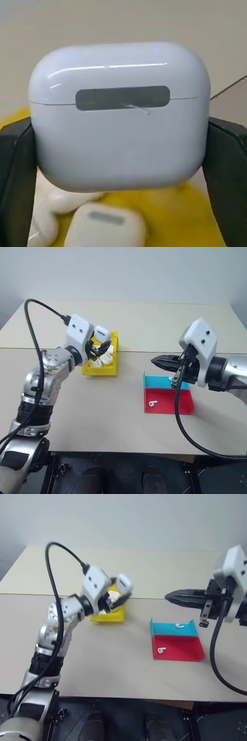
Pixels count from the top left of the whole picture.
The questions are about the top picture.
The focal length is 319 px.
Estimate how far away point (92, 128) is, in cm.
8.5
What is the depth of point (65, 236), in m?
0.221
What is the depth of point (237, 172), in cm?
7.3
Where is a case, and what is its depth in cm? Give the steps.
Location: (119, 114)
Edge pixels: (31, 122), (208, 111)
Size in the image = sqrt((208 - 31)^2 + (122 - 111)^2) = 177 px
Real size ≈ 4.8 cm
Distance from the camera = focal length * real size / size in the image = 319 * 4.8 / 177 = 8.7 cm
